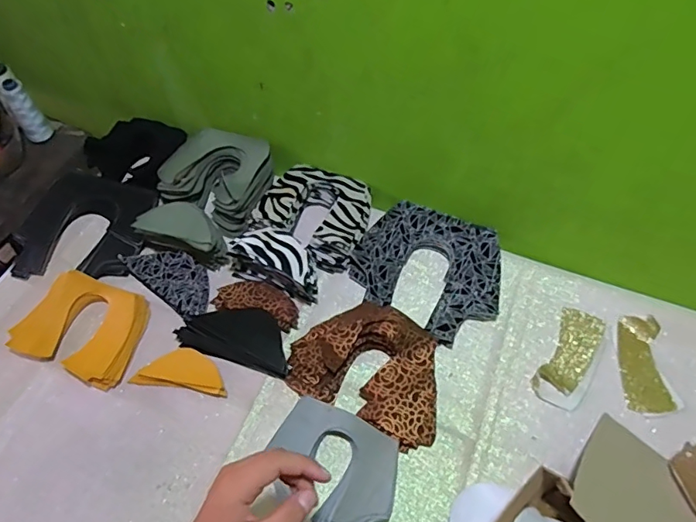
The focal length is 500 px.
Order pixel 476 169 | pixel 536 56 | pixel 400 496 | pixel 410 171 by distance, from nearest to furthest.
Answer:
pixel 536 56 < pixel 400 496 < pixel 476 169 < pixel 410 171

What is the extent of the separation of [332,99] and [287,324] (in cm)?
30.8

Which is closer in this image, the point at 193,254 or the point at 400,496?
the point at 400,496

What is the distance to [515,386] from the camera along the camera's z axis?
25.05 inches

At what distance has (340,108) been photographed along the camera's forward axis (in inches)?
26.66

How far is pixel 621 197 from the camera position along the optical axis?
594mm

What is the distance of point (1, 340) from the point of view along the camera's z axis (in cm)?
64.2

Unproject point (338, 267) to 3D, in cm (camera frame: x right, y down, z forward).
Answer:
(-1.4, 0.9, 71.4)

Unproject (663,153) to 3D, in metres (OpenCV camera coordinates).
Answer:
(0.324, -0.110, 0.536)

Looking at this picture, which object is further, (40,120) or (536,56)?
(40,120)

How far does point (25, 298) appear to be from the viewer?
26.42 inches

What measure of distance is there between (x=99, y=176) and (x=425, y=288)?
21.96 inches

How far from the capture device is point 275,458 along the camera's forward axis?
350 millimetres

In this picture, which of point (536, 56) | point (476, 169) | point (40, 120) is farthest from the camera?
point (40, 120)

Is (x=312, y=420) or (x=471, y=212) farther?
(x=471, y=212)

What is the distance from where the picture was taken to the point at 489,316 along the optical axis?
0.665m

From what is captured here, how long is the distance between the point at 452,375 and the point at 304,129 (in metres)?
0.396

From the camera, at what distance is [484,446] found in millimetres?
591

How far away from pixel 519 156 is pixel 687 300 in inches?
12.04

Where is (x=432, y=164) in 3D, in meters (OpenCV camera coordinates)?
(0.116, -0.134, 0.700)

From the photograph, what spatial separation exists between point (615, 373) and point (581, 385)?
47mm

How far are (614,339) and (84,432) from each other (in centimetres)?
68.1

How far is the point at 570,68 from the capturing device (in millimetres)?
501
